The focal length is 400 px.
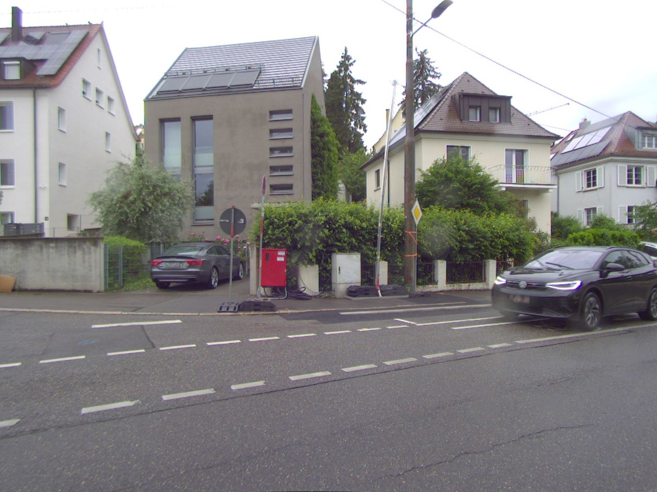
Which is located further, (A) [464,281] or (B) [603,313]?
(A) [464,281]

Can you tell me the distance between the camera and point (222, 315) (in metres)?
8.30

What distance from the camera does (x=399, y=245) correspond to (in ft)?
42.6

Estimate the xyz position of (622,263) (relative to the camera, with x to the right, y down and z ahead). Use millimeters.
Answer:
(6062, 350, 8612)

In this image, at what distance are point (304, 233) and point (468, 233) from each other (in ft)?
21.3

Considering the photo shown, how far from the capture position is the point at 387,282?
11659 millimetres

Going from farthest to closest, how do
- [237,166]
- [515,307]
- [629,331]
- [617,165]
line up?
1. [617,165]
2. [237,166]
3. [515,307]
4. [629,331]

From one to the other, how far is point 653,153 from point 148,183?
3716cm

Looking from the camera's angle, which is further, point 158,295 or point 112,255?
point 112,255

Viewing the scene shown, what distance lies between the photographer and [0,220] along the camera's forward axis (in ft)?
71.1

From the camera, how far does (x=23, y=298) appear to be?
30.5 feet

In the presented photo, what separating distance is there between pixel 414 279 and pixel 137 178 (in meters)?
10.2

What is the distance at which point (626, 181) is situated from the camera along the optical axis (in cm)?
3272

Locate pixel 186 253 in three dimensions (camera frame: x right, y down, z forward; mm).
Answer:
(-4136, 205, 11598)

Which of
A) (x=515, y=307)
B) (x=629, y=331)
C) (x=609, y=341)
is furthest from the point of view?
(x=515, y=307)

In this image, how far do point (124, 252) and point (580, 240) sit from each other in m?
18.4

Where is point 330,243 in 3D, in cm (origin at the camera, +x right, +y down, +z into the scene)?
(6, -7, 1172)

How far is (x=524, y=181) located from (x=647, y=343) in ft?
64.2

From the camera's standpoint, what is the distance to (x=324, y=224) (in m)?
11.6

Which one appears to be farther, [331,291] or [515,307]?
[331,291]

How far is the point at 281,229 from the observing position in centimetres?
1144

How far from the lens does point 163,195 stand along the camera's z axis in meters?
14.5

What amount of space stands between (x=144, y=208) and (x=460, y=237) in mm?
11640
